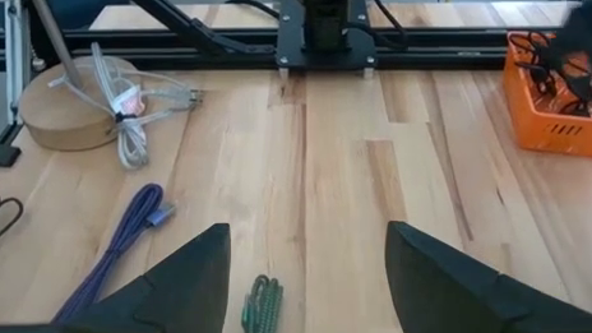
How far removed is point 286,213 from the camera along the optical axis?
38.8 centimetres

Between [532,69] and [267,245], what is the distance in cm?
35.6

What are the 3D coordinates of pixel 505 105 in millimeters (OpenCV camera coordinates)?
(244, -71, 497)

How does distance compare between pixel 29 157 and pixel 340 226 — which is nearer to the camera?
pixel 340 226

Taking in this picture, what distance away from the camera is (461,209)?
393 mm

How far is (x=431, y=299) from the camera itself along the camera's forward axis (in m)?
0.084

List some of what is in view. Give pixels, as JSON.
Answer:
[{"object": "green cord", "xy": [259, 317]}]

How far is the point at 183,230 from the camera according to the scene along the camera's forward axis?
0.374 meters

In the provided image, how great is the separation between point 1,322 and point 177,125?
0.253 m

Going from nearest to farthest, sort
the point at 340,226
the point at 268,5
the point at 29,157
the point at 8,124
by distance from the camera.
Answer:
the point at 340,226, the point at 29,157, the point at 8,124, the point at 268,5

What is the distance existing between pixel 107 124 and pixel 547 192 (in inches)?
17.63

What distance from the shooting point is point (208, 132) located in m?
0.463

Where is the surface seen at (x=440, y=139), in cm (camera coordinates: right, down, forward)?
(15.5, -2.9, 45.6)

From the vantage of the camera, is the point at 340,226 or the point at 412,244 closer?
the point at 412,244

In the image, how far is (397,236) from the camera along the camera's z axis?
100mm

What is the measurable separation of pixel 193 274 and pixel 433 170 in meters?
0.386

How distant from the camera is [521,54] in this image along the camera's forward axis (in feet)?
1.585

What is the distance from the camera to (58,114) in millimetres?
433
